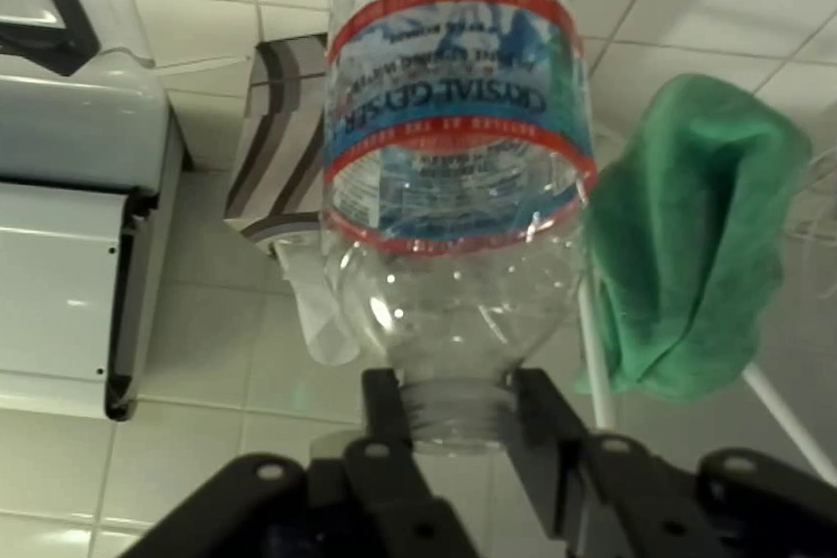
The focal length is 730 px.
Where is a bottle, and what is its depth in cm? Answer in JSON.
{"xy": [457, 73], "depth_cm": 15.3}
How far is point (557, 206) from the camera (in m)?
0.15
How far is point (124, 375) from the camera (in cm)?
58.9
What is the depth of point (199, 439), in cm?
64.5
